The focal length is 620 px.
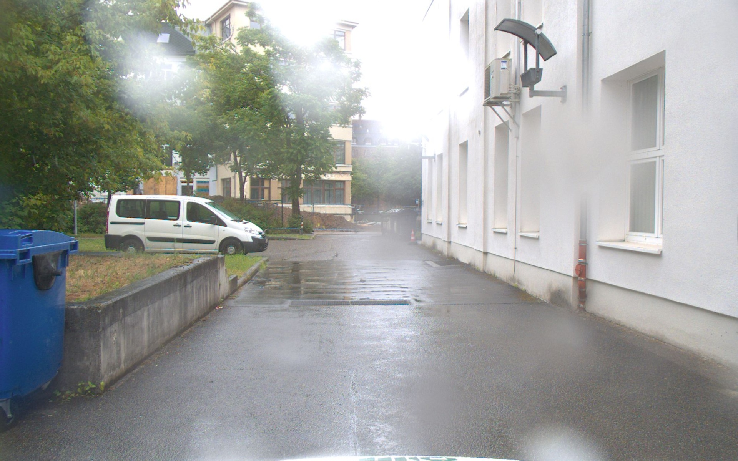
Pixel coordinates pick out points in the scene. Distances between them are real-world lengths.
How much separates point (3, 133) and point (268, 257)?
9.80 meters

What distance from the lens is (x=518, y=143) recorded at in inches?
493

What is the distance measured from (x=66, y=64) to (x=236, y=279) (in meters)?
5.61

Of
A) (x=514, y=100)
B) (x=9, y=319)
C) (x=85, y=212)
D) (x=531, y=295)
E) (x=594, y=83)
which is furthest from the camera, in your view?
(x=85, y=212)

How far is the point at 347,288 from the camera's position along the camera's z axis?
42.6 feet

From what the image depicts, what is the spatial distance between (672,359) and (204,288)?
243 inches

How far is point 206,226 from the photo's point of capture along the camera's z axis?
18.8 metres

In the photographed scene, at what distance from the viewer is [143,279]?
6984mm

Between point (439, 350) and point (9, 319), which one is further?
point (439, 350)

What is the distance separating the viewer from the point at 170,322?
23.6 feet

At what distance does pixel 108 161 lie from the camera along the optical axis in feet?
34.3

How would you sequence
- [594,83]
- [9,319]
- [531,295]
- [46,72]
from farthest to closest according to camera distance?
1. [531,295]
2. [594,83]
3. [46,72]
4. [9,319]

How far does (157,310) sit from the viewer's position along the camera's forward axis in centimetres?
666

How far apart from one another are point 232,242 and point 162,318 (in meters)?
12.3

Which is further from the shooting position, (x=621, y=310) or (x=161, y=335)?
(x=621, y=310)

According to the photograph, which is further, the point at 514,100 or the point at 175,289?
the point at 514,100

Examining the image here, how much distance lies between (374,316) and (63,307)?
5.07 metres

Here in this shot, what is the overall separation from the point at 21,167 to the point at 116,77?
6.83 feet

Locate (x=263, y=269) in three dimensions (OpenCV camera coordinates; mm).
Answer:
(-2958, 1078, 16503)

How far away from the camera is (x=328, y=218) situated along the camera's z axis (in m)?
55.9

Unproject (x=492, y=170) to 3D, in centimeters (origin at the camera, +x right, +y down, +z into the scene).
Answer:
(277, -127, 1469)

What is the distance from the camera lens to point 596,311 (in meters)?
9.20

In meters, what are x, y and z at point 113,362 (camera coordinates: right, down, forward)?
(-2.24, 1.10, 5.32)
